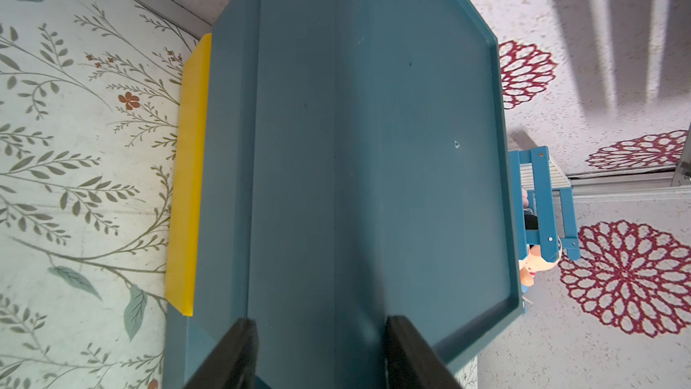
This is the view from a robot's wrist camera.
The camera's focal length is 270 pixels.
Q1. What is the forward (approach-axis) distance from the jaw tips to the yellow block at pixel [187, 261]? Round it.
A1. Depth-wise, along the approach, the yellow block at pixel [187, 261] lies in front of the fingers by 8 centimeters.

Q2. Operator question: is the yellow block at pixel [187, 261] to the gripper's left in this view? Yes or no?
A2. yes

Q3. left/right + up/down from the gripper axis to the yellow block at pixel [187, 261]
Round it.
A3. To line the gripper up with the yellow block at pixel [187, 261] in its own frame, it should move 10 centimeters left and 5 centimeters down.

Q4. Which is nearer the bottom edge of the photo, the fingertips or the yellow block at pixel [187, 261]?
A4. The fingertips are nearer the bottom of the photo than the yellow block at pixel [187, 261].

